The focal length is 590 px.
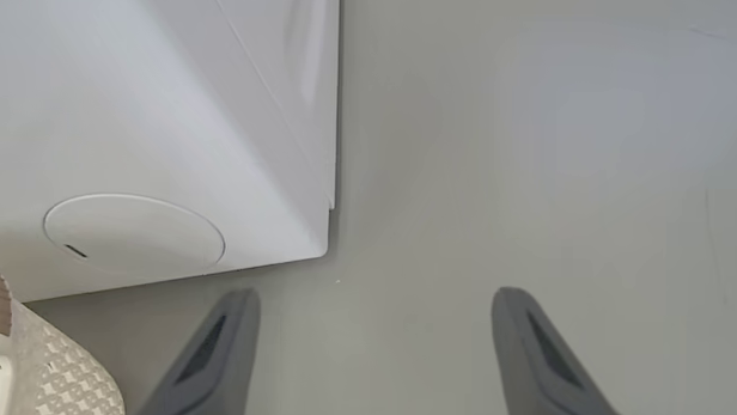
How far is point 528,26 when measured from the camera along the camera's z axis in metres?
0.467

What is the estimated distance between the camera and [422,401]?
33.1cm

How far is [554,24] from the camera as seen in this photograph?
1.508 feet

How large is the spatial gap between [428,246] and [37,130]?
0.233 m

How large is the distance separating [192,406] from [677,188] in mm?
354

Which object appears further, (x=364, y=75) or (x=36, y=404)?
(x=364, y=75)

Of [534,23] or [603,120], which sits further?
[534,23]

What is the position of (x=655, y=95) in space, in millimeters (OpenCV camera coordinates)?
(192, -75, 399)

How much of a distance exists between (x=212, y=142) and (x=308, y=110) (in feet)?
0.373

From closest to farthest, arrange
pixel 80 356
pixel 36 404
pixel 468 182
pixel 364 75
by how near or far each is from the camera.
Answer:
pixel 36 404
pixel 80 356
pixel 468 182
pixel 364 75

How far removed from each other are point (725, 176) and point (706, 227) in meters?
0.038

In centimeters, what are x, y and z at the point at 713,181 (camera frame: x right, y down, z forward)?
(20.5, -1.5, 35.4)

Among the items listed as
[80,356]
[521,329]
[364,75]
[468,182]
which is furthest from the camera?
[364,75]

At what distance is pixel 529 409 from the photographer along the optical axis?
82 millimetres

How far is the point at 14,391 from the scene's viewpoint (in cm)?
27.6

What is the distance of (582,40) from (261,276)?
293mm

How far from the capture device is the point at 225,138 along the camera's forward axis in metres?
0.271

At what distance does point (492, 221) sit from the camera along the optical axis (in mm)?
380

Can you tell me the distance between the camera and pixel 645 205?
35.8 cm

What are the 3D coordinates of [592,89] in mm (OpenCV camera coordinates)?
(157, -82, 415)

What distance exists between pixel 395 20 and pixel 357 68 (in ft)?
0.199

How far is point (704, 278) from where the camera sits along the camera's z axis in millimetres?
325
